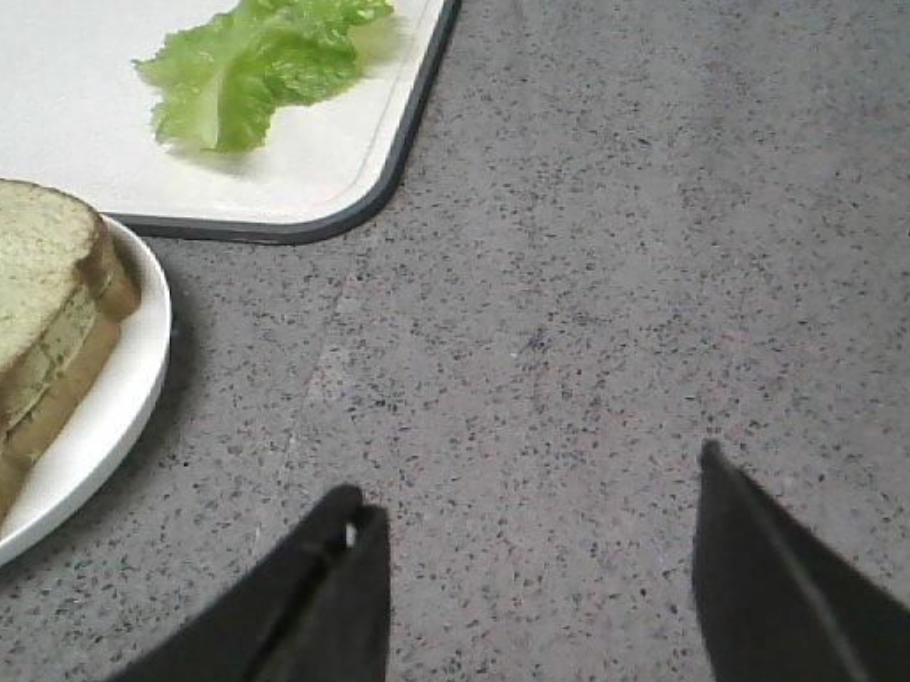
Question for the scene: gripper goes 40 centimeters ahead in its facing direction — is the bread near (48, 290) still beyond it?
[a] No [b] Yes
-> a
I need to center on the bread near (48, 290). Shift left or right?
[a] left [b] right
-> a
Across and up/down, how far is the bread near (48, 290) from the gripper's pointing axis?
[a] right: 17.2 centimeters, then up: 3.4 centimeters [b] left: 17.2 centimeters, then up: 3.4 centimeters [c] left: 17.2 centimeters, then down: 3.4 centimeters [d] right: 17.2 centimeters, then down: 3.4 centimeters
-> c
